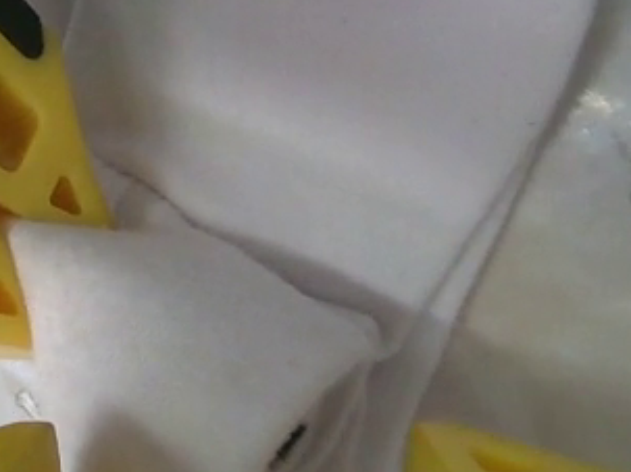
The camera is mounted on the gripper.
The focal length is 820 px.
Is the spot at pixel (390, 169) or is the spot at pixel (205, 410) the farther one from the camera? It would be the spot at pixel (390, 169).
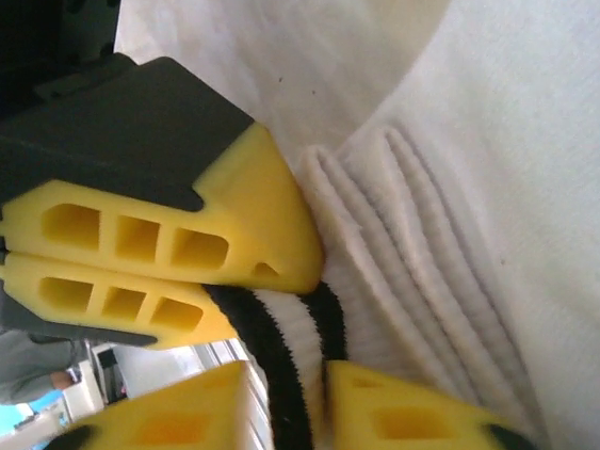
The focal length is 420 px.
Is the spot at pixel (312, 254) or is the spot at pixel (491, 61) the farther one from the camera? It would be the spot at pixel (312, 254).
